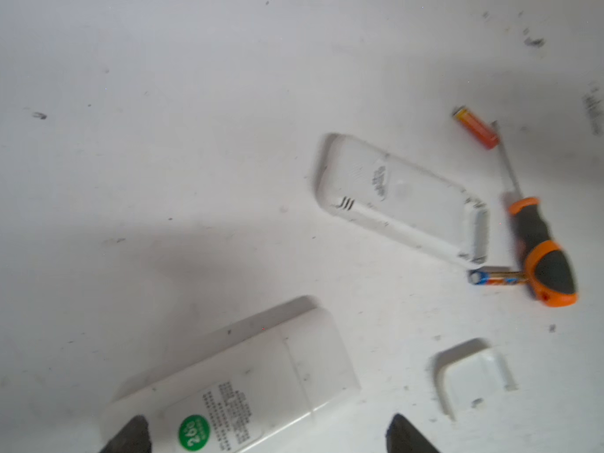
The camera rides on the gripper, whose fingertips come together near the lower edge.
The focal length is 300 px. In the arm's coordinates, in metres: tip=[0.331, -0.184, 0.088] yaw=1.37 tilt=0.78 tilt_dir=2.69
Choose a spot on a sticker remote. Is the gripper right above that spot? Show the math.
Sticker remote: pixel (242, 394)
Spot straight below the gripper: (235, 401)
Error right in the picture ≈ 0.005 m
Error up in the picture ≈ 0.003 m
Picture right, in the arm's axes = (cos(yaw), sin(yaw)) = (cos(1.37), sin(1.37)) = (0.199, 0.980)
Picture up, in the arm's axes = (-sin(yaw), cos(yaw)) = (-0.980, 0.199)
Move = error right * picture right + error up * picture up = 0.005 * (0.199, 0.980) + 0.003 * (-0.980, 0.199) = (-0.002, 0.005) m
Target = tip + move = (0.331, -0.184) + (-0.002, 0.005) = (0.329, -0.179) m
Length of the move = sqrt((-0.002)^2 + 0.005^2) = 0.005 m
Lined up (within 0.02 m)? 0.005 < 0.02, so yes
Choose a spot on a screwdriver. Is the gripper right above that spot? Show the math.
Screwdriver: pixel (540, 257)
Spot straight below the gripper: (235, 401)
Error right in the picture ≈ 0.224 m
Error up in the picture ≈ 0.083 m
Picture right, in the arm's axes = (cos(yaw), sin(yaw)) = (cos(1.37), sin(1.37)) = (0.199, 0.980)
Picture up, in the arm's axes = (-sin(yaw), cos(yaw)) = (-0.980, 0.199)
Move = error right * picture right + error up * picture up = 0.224 * (0.199, 0.980) + 0.083 * (-0.980, 0.199) = (-0.037, 0.236) m
Target = tip + move = (0.331, -0.184) + (-0.037, 0.236) = (0.294, 0.052) m
Length of the move = sqrt((-0.037)^2 + 0.236^2) = 0.239 m
Lined up (within 0.02 m)? 0.239 >= 0.02, so no
